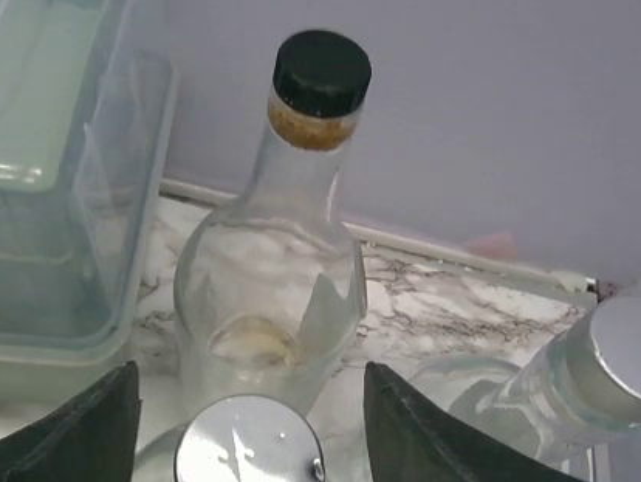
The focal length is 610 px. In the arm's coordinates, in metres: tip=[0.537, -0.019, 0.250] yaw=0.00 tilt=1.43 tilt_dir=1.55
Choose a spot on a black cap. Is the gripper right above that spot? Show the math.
Black cap: at (322, 72)
Spot straight below the gripper: (238, 428)
Gap right in the picture ≈ 0.018 m
Gap up in the picture ≈ 0.086 m
Picture right, in the arm's axes = (cos(yaw), sin(yaw)) = (cos(0.00), sin(0.00)) = (1.000, 0.000)
Picture up, in the arm's axes = (-sin(yaw), cos(yaw)) = (0.000, 1.000)
Move = gap right × picture right + gap up × picture up = 0.018 × (1.000, 0.000) + 0.086 × (0.000, 1.000) = (0.018, 0.086) m
Target = tip + move = (0.537, -0.019) + (0.018, 0.086) = (0.555, 0.067) m
Length of the move = √(0.018² + 0.086²) = 0.088 m
Lined up (within 0.02 m)? 0.088 ≥ 0.02, so no
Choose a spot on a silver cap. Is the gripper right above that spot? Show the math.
Silver cap: at (635, 361)
Spot straight below the gripper: (238, 428)
Gap right in the picture ≈ 0.098 m
Gap up in the picture ≈ 0.005 m
Picture right, in the arm's axes = (cos(yaw), sin(yaw)) = (cos(0.00), sin(0.00)) = (1.000, 0.000)
Picture up, in the arm's axes = (-sin(yaw), cos(yaw)) = (0.000, 1.000)
Move = gap right × picture right + gap up × picture up = 0.098 × (1.000, 0.000) + 0.005 × (0.000, 1.000) = (0.098, 0.005) m
Target = tip + move = (0.537, -0.019) + (0.098, 0.005) = (0.635, -0.014) m
Length of the move = √(0.098² + 0.005²) = 0.098 m
Lined up (within 0.02 m)? 0.098 ≥ 0.02, so no
